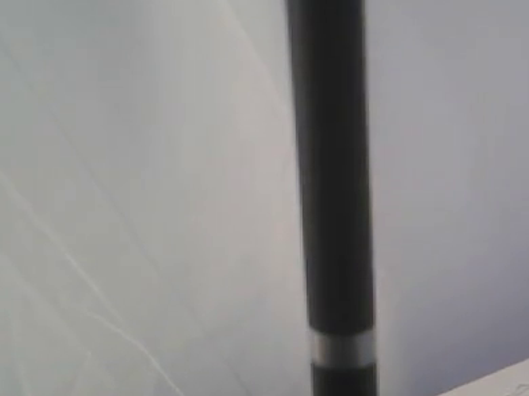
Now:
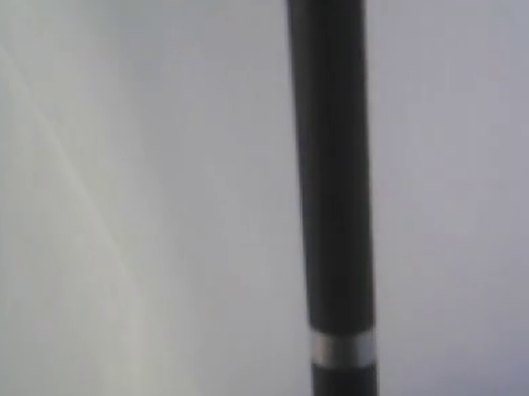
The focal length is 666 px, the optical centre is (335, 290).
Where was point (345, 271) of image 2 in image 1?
moved
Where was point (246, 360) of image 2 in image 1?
[413, 202]
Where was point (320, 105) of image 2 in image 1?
moved
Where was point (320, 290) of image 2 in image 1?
moved
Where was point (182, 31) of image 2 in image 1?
out of view
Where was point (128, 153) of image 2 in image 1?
out of view
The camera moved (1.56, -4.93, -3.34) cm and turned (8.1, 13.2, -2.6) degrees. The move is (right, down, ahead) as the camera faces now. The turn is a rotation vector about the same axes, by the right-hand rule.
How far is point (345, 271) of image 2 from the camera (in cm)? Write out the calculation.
Match in image 1: it moved, so can't triangulate
Depth ≈ 8.9 cm
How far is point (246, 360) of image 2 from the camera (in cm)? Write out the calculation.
Match in image 1: (413, 202)
Lens distortion: small
Without the rotation = (413, 202) rotated by (-8.1, -13.2, 2.6) degrees = (260, 297)
Parallax in y = 297 − 360 = -63 px
Pixels from centre = 297 − 290 = 7 px
Depth = (focal length × move down − pixels from centre × move ahead) / parallax = (666 × (-4.93) − 7 × (-3.34)) / (-63) = (-3283.38 − (-23.38)) / (-63) = -3260 / (-63) = 51.7 cm
